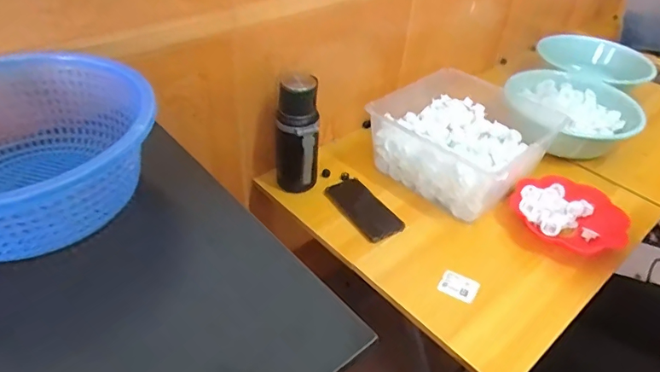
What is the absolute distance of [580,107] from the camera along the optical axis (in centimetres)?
114.4

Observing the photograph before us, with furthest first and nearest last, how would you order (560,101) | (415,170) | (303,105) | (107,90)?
1. (560,101)
2. (415,170)
3. (303,105)
4. (107,90)

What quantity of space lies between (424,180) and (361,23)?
13.07 inches

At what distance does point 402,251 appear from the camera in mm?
829

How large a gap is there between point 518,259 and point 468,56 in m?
0.701

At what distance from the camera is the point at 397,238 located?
85.1 cm

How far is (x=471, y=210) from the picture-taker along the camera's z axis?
0.872 m

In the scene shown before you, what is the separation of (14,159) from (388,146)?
2.078 ft

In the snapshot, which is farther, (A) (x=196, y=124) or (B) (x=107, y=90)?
(A) (x=196, y=124)

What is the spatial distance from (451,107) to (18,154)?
0.833 meters

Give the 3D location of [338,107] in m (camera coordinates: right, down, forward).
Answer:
(0.018, -0.172, 1.047)

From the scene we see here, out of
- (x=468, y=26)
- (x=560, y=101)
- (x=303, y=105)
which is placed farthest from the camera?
(x=468, y=26)

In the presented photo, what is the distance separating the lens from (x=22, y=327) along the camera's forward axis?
66.4 centimetres

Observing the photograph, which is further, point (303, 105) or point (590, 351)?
point (590, 351)

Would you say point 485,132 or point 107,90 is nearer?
point 107,90

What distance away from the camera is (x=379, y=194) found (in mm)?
956

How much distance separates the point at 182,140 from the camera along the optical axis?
91.1cm

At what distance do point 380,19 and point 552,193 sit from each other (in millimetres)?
488

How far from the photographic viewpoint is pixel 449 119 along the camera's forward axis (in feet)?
3.462

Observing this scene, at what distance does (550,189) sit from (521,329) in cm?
33.9

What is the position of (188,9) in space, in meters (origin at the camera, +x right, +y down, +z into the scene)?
(-0.184, -0.230, 0.621)

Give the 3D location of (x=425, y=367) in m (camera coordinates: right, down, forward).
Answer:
(0.208, 0.397, 1.040)

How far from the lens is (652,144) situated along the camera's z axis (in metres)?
1.135
